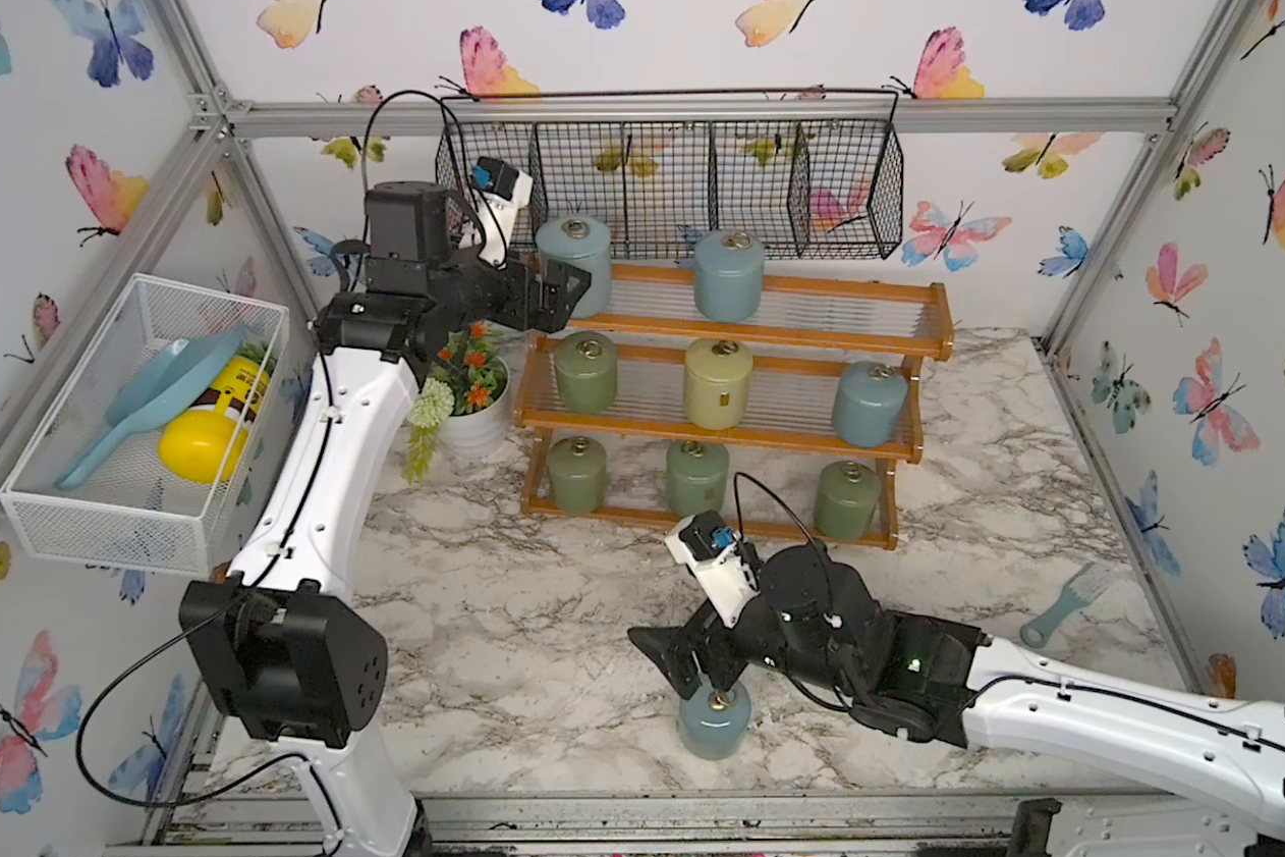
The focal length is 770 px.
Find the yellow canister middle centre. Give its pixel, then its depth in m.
(717, 369), 0.881 m
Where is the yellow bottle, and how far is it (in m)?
(205, 443), 0.709 m
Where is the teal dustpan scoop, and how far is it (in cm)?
(167, 385), 68.6 cm
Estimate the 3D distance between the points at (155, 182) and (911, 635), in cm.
91.1
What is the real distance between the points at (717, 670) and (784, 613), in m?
0.121
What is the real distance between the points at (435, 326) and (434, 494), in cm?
51.4
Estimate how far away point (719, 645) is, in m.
0.636
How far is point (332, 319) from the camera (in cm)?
56.4
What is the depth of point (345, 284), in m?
0.609
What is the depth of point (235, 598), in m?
0.452
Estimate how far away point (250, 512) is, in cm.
108.3
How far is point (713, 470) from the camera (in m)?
0.959
